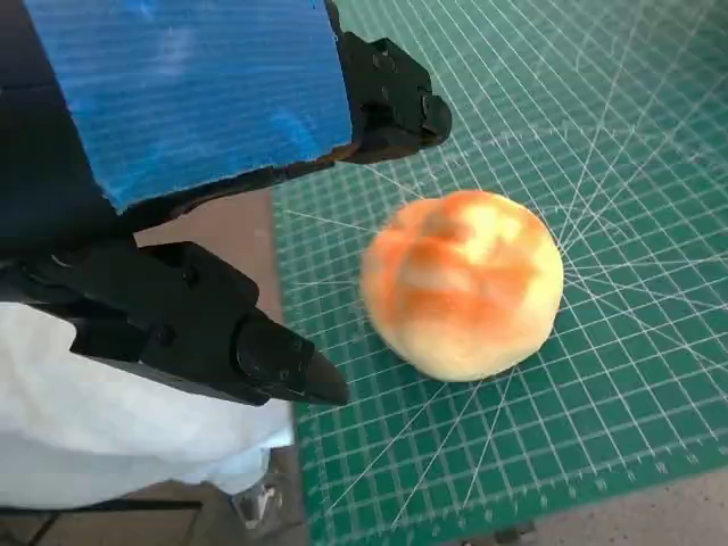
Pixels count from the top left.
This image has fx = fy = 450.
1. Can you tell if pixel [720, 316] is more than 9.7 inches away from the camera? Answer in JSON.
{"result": false}
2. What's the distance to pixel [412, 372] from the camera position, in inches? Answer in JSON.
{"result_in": 7.1}
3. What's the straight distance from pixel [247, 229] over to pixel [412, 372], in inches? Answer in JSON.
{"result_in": 5.2}
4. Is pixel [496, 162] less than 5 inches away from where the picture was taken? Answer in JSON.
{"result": false}
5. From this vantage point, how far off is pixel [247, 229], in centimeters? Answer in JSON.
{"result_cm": 25.5}
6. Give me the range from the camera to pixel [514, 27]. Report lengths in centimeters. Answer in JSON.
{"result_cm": 27.5}
